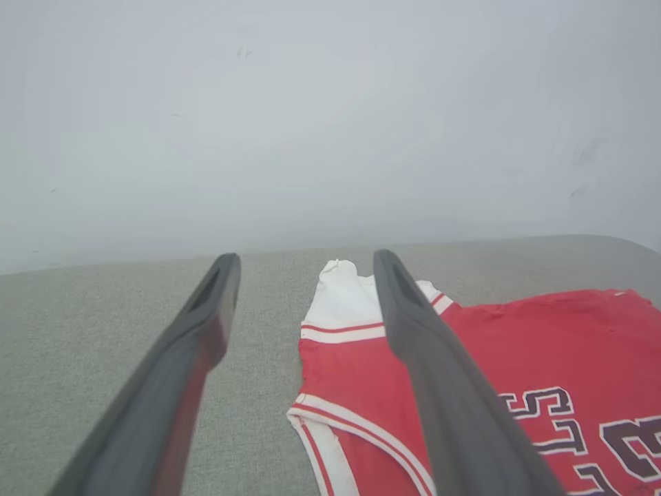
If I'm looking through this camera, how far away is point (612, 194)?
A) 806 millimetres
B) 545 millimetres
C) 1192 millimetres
A

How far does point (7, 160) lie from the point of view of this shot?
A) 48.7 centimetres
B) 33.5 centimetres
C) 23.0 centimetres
A

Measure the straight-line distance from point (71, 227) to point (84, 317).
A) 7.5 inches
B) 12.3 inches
B

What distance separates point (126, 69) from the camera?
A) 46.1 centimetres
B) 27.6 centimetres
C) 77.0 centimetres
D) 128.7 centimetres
A

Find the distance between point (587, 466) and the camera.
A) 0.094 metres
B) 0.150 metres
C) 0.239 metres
C

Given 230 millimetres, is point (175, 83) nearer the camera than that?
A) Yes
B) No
B

